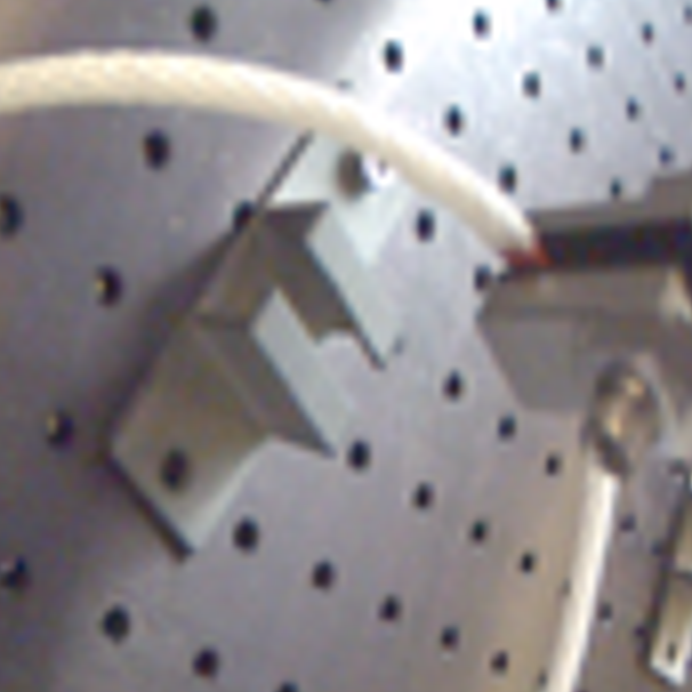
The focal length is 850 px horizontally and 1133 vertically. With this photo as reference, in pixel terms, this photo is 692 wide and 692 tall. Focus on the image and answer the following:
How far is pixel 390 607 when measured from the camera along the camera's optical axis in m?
0.231

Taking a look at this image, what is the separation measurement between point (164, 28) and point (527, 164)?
0.119 meters

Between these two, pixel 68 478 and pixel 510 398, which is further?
pixel 510 398

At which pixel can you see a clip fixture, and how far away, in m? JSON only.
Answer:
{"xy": [261, 358], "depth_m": 0.169}

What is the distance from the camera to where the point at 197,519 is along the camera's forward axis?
0.606ft

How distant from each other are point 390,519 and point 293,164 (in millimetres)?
76

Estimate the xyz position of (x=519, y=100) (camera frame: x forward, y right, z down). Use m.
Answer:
(0.246, 0.052, -0.055)

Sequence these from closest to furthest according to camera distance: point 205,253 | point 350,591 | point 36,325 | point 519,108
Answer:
1. point 36,325
2. point 205,253
3. point 350,591
4. point 519,108

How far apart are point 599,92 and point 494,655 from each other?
0.142 metres

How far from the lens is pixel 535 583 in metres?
0.262

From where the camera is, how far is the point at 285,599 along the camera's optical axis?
0.205 m

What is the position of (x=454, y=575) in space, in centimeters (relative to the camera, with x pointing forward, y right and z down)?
(24.0, 3.1, 5.0)

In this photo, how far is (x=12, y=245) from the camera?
161 millimetres

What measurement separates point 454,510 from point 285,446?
60 mm

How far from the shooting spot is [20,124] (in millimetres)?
160

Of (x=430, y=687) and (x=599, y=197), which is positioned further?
(x=599, y=197)

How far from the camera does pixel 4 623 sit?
6.42 inches

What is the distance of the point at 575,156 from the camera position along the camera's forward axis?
0.263 meters

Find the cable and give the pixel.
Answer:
(100, 76)
